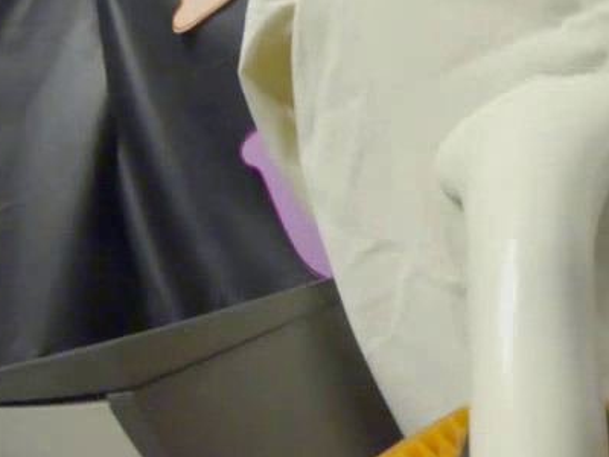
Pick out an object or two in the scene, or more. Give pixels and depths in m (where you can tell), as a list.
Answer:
- hanging shirt [538,41]: 0.229 m
- steamer [538,300]

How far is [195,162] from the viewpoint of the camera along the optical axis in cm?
80.5

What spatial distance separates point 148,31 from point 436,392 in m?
0.873

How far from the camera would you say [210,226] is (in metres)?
0.802

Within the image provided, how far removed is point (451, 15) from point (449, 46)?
0.023m

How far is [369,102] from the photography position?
0.270m

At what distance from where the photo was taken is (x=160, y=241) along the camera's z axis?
2.575 feet

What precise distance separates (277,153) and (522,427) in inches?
9.78

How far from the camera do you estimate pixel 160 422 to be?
0.498 ft

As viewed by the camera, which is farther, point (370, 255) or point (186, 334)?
point (370, 255)

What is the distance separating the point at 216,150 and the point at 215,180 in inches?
2.09

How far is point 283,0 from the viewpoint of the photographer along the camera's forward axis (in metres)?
0.307

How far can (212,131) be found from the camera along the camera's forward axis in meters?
0.790

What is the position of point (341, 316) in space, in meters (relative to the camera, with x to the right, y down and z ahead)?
(0.018, 0.052, 0.264)

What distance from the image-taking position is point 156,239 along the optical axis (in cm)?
78.3

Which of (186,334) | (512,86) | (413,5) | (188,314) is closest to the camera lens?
(186,334)

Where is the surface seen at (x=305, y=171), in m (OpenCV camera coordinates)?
(0.000, -0.037, 0.288)

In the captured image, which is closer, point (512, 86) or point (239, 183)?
point (512, 86)
